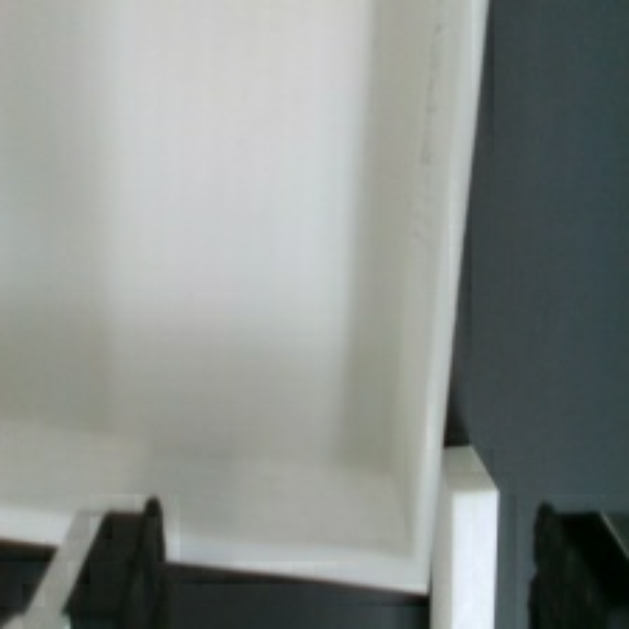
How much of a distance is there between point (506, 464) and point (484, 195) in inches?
3.14

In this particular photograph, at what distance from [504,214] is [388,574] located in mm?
147

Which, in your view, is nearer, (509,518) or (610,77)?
(610,77)

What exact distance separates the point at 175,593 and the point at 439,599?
0.134m

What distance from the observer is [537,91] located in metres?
0.207

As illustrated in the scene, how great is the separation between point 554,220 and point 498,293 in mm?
33

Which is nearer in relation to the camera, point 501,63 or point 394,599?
point 501,63

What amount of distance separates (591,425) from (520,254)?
0.065 metres

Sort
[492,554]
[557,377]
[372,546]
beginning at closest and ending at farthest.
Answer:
[372,546] → [492,554] → [557,377]

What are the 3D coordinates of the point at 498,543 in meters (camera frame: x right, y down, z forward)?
(0.094, 0.069, 0.234)

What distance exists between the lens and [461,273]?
0.708ft

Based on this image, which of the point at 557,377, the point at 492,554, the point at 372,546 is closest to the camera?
the point at 372,546

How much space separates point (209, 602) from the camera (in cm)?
23.0

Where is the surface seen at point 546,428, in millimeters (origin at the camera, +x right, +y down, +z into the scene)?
(116, 34, 228)

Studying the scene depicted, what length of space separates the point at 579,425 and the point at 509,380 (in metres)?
0.040

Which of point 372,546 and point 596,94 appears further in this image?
point 596,94

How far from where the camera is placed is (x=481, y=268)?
8.50 inches

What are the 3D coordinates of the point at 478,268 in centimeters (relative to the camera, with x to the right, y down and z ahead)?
(7.8, -1.1, 21.6)

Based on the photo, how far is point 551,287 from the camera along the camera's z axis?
0.720 ft

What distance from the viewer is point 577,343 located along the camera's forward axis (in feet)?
0.734

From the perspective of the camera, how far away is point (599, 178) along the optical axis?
214 millimetres

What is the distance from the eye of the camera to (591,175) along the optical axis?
0.700 ft

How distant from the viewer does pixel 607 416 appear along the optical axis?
229mm
